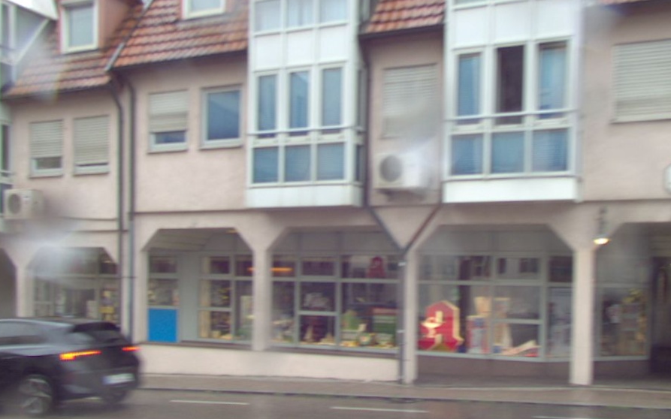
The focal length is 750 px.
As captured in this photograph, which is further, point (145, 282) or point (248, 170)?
point (145, 282)

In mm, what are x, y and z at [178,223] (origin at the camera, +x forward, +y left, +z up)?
(16524, 3438, -318)

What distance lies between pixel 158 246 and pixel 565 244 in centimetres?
900

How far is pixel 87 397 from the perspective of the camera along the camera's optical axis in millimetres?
10047

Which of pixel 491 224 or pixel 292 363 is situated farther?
pixel 292 363

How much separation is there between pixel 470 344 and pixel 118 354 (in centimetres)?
827

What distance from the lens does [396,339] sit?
17.0m

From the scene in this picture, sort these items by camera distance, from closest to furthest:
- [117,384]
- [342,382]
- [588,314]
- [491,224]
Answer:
[117,384] → [588,314] → [491,224] → [342,382]

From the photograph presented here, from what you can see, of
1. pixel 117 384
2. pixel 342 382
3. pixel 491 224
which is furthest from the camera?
pixel 342 382

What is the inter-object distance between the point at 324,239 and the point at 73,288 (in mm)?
10718

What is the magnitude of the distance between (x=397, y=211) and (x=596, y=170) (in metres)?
3.68

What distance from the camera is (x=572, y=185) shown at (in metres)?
12.4

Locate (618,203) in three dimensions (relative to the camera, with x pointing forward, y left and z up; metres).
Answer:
(12.79, -4.79, 0.09)

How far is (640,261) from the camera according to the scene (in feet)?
59.0

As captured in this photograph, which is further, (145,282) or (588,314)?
(145,282)

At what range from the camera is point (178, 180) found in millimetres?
16488

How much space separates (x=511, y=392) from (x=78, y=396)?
6.94 m

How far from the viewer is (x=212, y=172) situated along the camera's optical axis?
52.9 ft

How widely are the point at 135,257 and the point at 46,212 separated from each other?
2.77m

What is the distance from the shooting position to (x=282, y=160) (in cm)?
1477

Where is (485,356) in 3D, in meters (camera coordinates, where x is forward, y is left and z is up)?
(15.68, -3.19, -3.02)

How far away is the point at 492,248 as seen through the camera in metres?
15.8

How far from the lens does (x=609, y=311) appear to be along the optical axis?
15.7 metres
